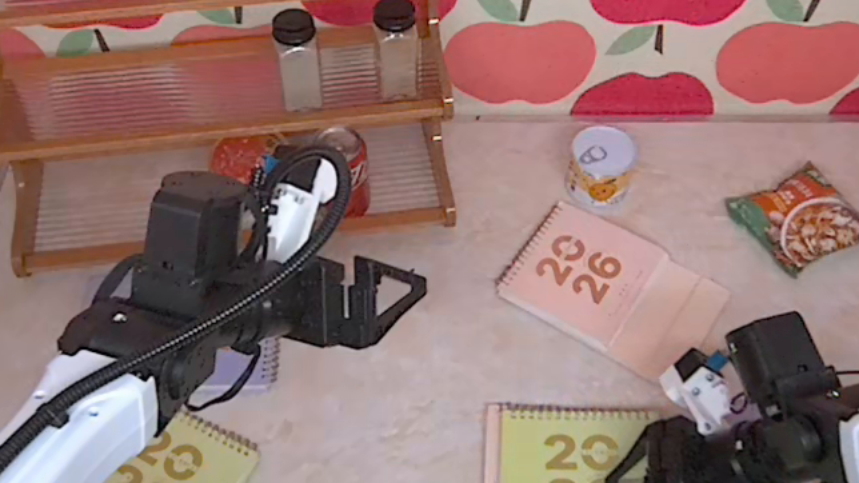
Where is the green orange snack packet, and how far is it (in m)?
(802, 220), 1.093 m
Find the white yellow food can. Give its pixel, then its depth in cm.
(602, 158), 111.3 cm
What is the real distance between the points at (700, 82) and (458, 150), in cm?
32.2
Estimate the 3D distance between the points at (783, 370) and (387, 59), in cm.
48.3
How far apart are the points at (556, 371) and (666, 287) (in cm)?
16.0
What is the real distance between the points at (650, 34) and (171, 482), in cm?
74.2
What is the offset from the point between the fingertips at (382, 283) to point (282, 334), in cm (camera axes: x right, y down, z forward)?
-7.1, 3.1, -8.9
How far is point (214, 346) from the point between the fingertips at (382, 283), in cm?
20.2
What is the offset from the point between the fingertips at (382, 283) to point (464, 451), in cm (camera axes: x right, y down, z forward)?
7.7, 17.4, 14.0
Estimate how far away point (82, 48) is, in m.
1.189
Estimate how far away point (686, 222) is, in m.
1.132
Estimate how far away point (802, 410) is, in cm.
69.4
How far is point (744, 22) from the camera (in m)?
1.162
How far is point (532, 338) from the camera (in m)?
1.030
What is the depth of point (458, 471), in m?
0.937
